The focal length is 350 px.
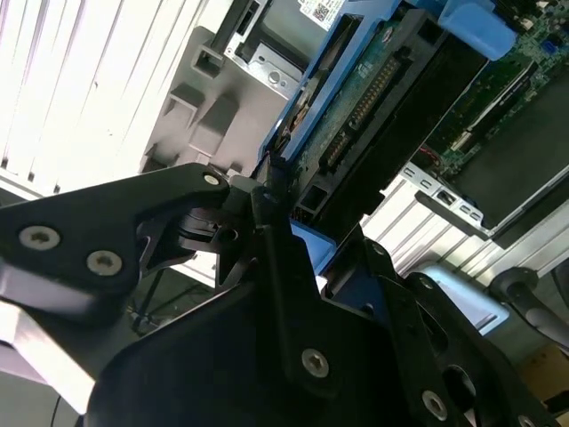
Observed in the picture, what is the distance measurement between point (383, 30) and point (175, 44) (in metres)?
0.386

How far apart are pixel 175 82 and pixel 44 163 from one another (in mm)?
251

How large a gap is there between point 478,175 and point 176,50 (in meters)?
0.419

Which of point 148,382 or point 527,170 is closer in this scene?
point 148,382

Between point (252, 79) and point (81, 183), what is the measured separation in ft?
1.038

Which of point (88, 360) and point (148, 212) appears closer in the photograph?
point (88, 360)

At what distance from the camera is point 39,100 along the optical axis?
0.476 m

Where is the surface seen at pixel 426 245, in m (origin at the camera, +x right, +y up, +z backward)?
(0.241, -0.058, -0.593)

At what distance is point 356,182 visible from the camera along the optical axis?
12.2 centimetres

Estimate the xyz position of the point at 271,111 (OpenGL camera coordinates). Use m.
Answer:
(-0.016, 0.133, -0.472)

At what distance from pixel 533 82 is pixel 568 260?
40.8cm

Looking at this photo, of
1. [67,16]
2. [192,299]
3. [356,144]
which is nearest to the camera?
[356,144]

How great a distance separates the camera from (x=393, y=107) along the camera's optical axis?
4.33 inches

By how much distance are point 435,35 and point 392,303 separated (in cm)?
7.7

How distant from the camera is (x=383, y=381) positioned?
0.077 metres

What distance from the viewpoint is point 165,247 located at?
106mm

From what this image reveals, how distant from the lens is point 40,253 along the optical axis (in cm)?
6.6

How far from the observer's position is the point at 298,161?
0.489 feet

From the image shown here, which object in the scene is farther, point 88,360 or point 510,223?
point 510,223

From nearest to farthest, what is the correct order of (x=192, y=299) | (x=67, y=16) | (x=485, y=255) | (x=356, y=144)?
1. (x=356, y=144)
2. (x=67, y=16)
3. (x=485, y=255)
4. (x=192, y=299)

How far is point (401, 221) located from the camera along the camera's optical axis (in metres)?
0.568

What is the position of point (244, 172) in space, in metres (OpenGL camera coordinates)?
(-0.057, 0.057, -0.517)

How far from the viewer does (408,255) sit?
605mm
